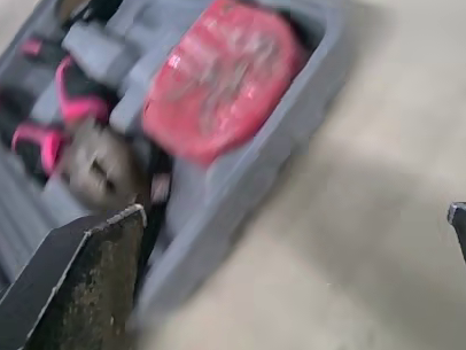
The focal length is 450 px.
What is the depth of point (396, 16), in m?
0.154
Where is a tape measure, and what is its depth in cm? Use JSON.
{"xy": [219, 76], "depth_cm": 15.2}
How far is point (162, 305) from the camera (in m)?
0.138
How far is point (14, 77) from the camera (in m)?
0.250
